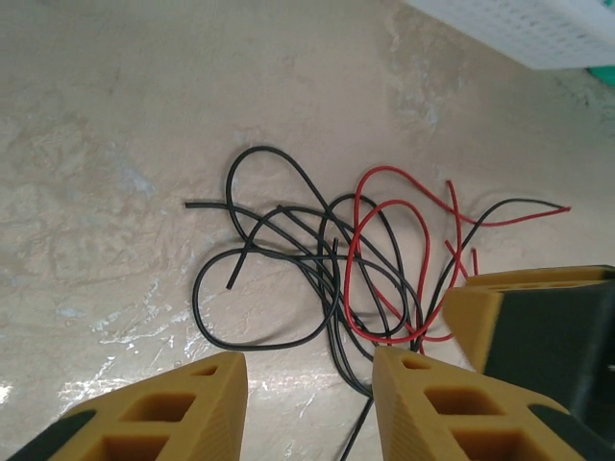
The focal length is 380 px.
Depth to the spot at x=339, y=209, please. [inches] 10.3 inches.
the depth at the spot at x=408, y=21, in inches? 11.2 inches.
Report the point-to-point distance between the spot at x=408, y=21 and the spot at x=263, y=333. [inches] 9.9 inches.
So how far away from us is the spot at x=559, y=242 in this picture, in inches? 14.6 inches.
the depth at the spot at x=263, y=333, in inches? 9.5 inches.
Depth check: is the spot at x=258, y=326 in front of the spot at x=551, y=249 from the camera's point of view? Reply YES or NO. YES.
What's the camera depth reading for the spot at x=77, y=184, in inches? 7.6 inches.
